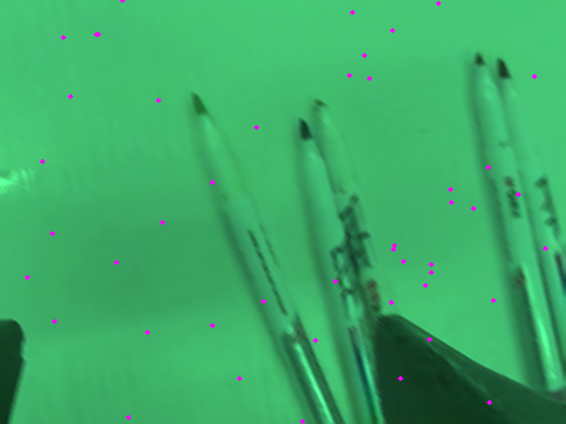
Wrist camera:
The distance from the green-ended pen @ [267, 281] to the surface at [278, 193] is 3 cm.
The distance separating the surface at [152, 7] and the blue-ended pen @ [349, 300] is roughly 12 cm.
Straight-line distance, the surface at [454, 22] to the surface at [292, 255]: 10 cm.
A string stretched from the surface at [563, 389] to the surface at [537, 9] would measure 14 cm.
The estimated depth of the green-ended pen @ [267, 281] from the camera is 22 cm.
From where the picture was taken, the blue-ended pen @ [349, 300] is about 22 cm away.
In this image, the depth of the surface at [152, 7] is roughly 20 cm.
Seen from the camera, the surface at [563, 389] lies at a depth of 24 cm.
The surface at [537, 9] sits 24 cm from the camera.
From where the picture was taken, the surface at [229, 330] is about 22 cm away.
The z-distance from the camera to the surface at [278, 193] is 22 cm.
